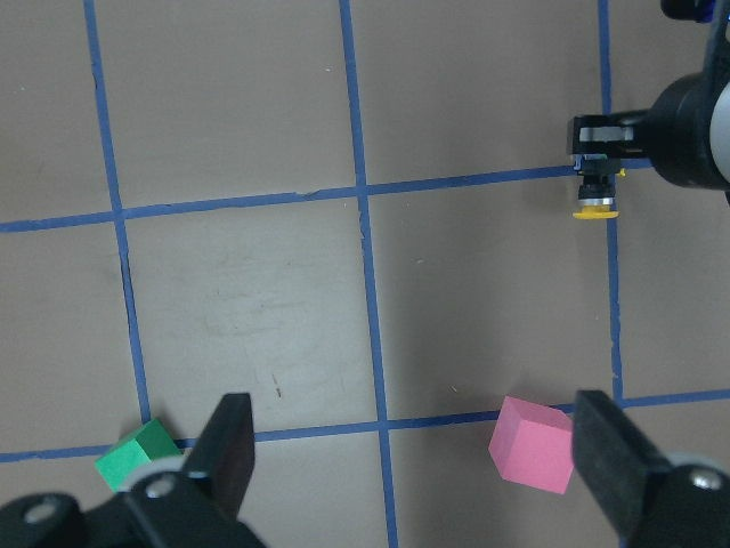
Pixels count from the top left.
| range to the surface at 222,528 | 0.081m |
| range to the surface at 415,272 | 0.519m |
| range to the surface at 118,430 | 0.537m |
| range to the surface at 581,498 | 0.544m |
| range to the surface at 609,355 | 0.528m |
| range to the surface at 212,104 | 0.501m |
